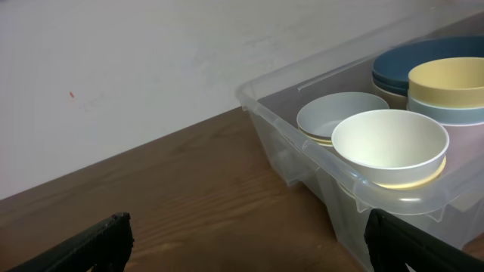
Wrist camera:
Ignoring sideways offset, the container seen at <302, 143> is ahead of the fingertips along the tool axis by 10.3 centimetres.
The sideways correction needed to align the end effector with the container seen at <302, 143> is 4.8 centimetres to the right.
